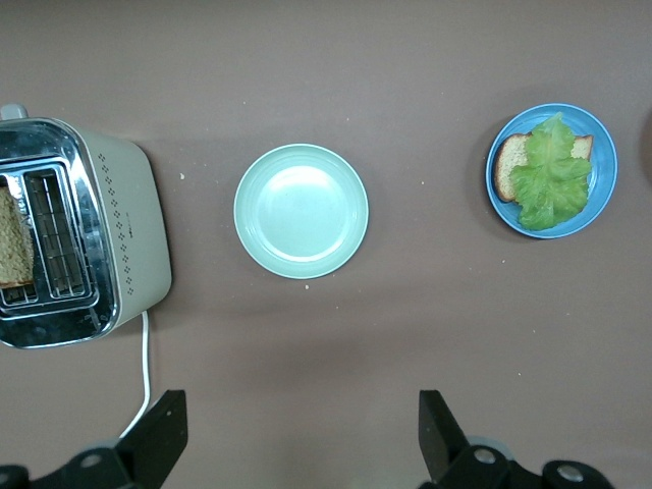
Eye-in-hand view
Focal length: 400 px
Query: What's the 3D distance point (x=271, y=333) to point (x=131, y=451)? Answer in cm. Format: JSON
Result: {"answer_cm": 53}
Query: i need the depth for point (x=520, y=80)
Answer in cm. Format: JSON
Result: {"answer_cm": 59}
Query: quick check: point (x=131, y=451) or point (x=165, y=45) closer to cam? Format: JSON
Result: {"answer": "point (x=131, y=451)"}
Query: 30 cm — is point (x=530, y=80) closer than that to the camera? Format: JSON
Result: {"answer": false}
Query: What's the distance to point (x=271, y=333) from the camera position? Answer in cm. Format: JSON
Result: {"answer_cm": 63}
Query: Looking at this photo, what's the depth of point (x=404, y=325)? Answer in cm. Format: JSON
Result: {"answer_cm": 64}
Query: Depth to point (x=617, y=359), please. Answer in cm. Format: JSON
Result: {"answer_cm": 65}
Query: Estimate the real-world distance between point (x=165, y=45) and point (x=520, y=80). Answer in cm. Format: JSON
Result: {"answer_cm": 53}
